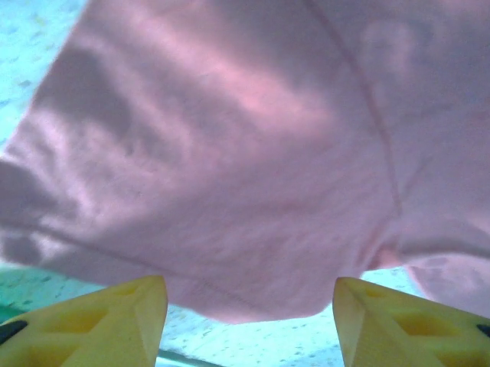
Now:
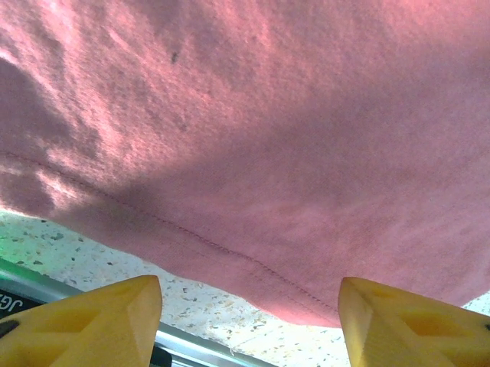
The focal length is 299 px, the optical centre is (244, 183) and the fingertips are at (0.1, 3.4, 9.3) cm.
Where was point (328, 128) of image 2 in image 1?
[233, 184]
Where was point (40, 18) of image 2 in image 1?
[43, 138]
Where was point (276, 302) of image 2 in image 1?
[216, 308]
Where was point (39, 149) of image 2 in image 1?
[35, 218]
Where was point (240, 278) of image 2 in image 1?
[187, 294]
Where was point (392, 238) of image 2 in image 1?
[288, 250]
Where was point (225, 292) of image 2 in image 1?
[178, 307]
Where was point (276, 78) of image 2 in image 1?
[195, 159]
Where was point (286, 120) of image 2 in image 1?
[205, 182]
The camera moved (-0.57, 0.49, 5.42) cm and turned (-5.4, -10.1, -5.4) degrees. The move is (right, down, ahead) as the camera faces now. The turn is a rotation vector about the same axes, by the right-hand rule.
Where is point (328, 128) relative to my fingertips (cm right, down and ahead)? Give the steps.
Same point in image 1: (233, 184)
Lens distortion: small
Without the rotation = (233, 184) rotated by (5.4, 10.1, 5.4) degrees = (287, 157)
Shift in x = 287 - 328 = -41 px
Pixels from centre = 287 - 244 = 43 px
Depth = (focal length · move right - pixels from centre · move ahead) / shift = (299 · (-0.57) - 43 · 5.42) / (-41) = (-170.43 - 233.06) / (-41) = -403.49 / (-41) = 9.8 cm
Right of the camera = (x - centre x) · depth / focal length = (328 - 244) · 9.8 / 299 = 2.8 cm
Down from the camera = (y - centre y) · depth / focal length = (128 - 183) · 9.8 / 299 = -1.8 cm
Offset = (right, down, depth) - fingertips = (2.8, -1.8, 9.8) - (0.1, 3.4, 9.3) = (2.7, -5.2, 0.5) cm
Is that point where the fingertips would close? no
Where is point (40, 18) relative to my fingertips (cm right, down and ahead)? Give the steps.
Same point in image 1: (43, 138)
Lens distortion: small
Without the rotation = (43, 138) rotated by (5.4, 10.1, 5.4) degrees = (115, 99)
Shift in y = 99 - 18 = 81 px
Pixels from centre = 99 - 183 = -84 px
Depth = (focal length · move down - pixels from centre · move ahead) / shift = (299 · 0.49 - (-84) · 5.42) / 81 = (146.51 - (-455.28)) / 81 = 601.79 / 81 = 7.4 cm
Right of the camera = (x - centre x) · depth / focal length = (40 - 244) · 7.4 / 299 = -5.0 cm
Down from the camera = (y - centre y) · depth / focal length = (18 - 183) · 7.4 / 299 = -4.1 cm
Offset = (right, down, depth) - fingertips = (-5.0, -4.1, 7.4) - (0.1, 3.4, 9.3) = (-5.1, -7.5, -1.9) cm
Is that point where the fingertips would close? no
